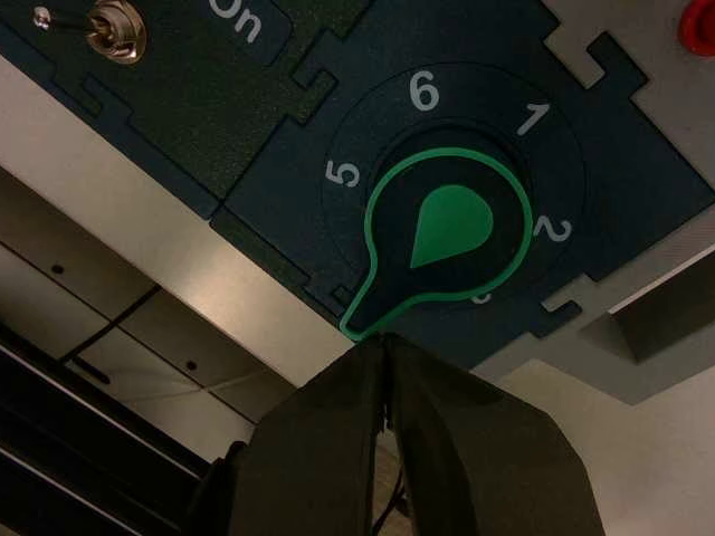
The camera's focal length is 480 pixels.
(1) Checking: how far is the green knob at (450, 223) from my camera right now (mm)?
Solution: 118 millimeters.
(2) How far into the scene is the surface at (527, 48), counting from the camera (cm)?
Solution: 11.5 centimeters.
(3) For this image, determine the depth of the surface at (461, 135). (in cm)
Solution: 12.3 centimeters.
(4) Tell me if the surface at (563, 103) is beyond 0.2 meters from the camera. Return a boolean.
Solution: False
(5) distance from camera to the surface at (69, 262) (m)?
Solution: 0.423 meters.
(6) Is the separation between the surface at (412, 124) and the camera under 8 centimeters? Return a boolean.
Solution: False
